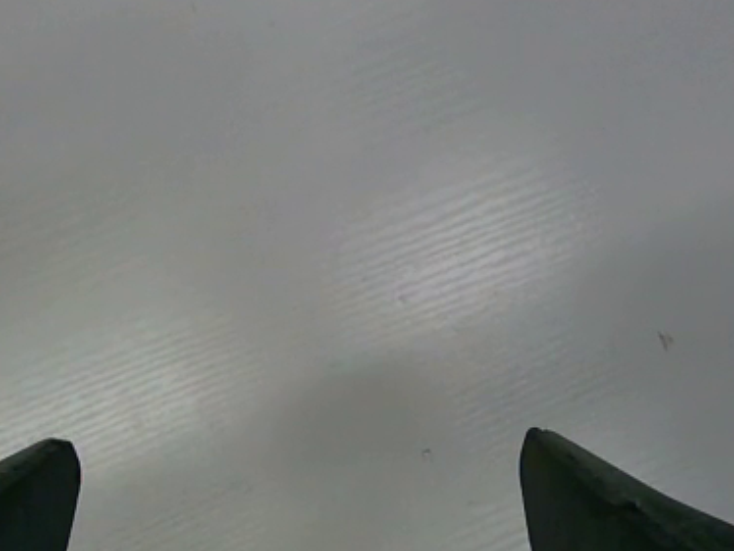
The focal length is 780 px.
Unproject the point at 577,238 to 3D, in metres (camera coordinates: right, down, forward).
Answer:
(0.073, -0.012, 0.276)

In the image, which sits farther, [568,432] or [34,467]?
[568,432]

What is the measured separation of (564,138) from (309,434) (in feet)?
0.449

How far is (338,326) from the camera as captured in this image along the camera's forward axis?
274 millimetres

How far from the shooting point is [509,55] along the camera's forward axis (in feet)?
0.929

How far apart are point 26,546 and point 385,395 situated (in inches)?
6.52

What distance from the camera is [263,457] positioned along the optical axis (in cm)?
26.9

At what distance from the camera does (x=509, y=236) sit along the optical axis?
277mm

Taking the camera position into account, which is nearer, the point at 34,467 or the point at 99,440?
the point at 34,467

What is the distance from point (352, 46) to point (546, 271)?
0.105 metres

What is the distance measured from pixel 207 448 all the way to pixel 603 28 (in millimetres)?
203

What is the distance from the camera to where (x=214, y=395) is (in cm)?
27.1

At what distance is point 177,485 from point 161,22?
16.6 cm

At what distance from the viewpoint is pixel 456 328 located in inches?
10.76

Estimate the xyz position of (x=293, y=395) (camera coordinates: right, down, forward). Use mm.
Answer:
(-26, 43, 271)

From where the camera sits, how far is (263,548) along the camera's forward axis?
0.872ft

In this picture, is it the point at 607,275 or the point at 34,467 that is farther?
the point at 607,275

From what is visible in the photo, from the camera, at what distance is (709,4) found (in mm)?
285

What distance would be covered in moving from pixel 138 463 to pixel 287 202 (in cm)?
10.7

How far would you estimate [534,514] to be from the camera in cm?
14.0

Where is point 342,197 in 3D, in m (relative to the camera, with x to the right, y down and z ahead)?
(-0.009, -0.027, 0.278)
